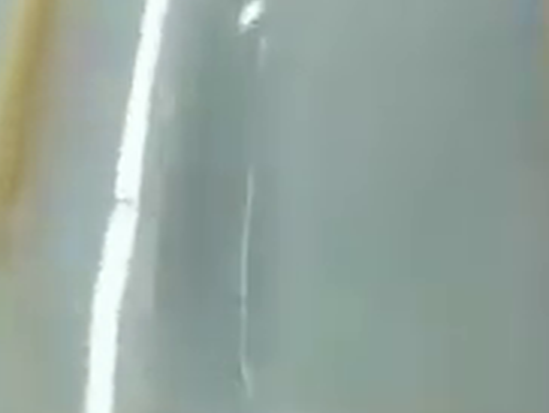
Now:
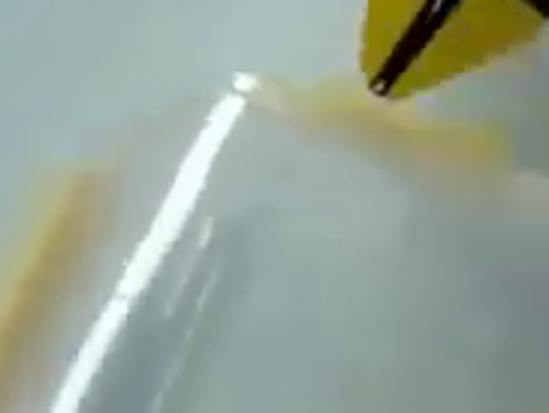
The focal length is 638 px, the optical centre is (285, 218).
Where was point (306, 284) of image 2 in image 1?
out of view
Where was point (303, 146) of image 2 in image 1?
out of view
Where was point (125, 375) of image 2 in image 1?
[189, 80]
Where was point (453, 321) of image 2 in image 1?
out of view
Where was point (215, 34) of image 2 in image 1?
out of view
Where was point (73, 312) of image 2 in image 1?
[130, 53]
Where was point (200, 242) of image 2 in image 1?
out of view
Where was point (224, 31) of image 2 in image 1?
out of view
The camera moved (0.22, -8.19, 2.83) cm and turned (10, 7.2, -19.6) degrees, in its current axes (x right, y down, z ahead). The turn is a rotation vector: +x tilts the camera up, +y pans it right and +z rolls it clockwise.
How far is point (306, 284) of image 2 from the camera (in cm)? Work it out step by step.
Same point in image 1: out of view, so can't triangulate
Estimated depth: about 23.2 cm
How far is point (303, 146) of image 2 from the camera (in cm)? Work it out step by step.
Same point in image 1: out of view, so can't triangulate
Estimated depth: about 25.5 cm
